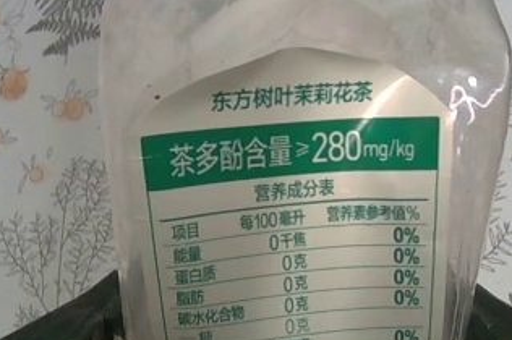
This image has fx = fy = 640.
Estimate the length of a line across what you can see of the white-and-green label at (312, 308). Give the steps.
Actual size ≈ 4.3 cm
Opposite edges: (149, 308), (444, 308)
Size in the image = 444 - 149 = 295 px
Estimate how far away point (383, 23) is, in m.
0.084
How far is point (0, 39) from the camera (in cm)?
37.8
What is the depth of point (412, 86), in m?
0.084
